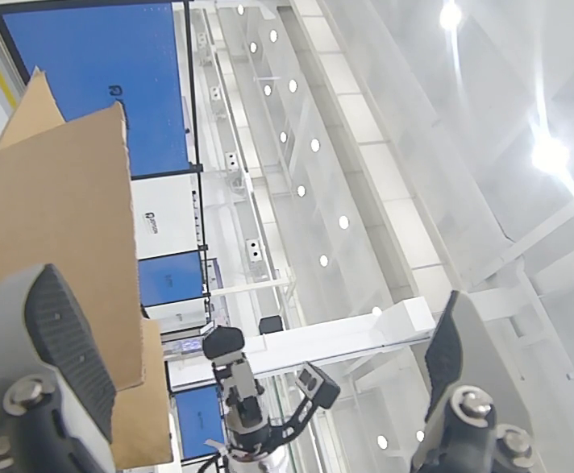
- sensor-to-surface at (412, 26) distance: 554 centimeters.
- further back: the surface at (362, 461) or the surface at (542, 335): The surface at (362, 461).
- the surface at (555, 214) → the surface at (121, 133) length: 485 centimeters.
